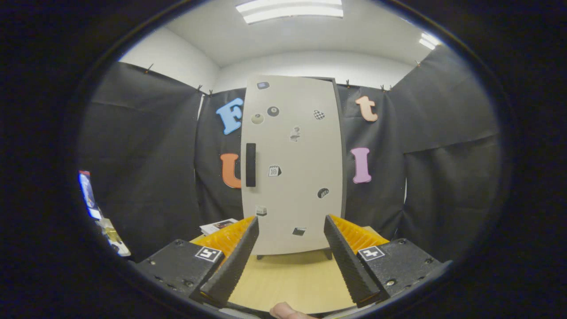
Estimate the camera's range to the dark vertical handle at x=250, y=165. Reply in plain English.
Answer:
45.2 cm from the camera.
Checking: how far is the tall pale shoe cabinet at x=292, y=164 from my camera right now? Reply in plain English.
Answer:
It's 48.7 cm away.
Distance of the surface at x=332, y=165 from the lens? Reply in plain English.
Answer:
51.2 cm, roughly.
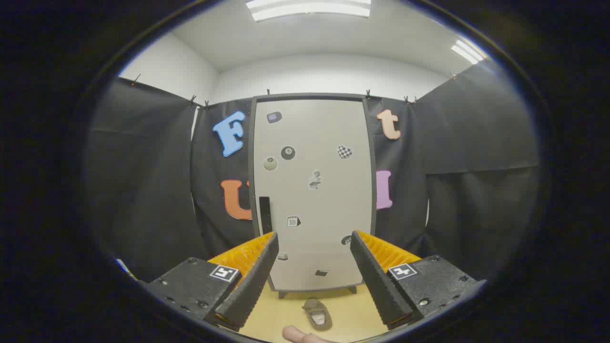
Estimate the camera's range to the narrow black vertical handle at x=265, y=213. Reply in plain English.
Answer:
41.0 cm from the camera.
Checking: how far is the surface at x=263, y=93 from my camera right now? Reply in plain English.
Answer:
It's 109.9 cm away.
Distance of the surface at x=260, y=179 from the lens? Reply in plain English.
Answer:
42.2 cm, roughly.
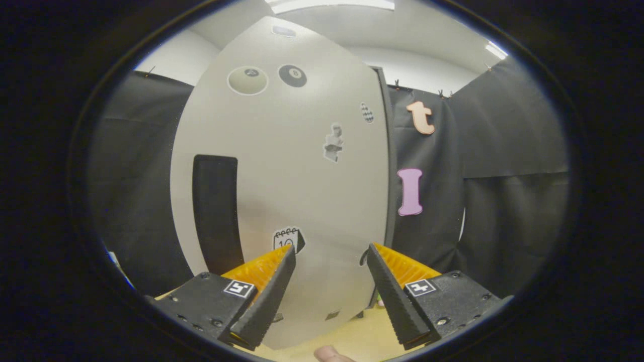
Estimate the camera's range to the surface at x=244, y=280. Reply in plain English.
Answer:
7.7 cm from the camera.
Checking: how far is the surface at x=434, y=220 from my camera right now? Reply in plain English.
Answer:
It's 83.4 cm away.
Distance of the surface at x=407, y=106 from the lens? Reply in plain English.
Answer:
86.9 cm, roughly.
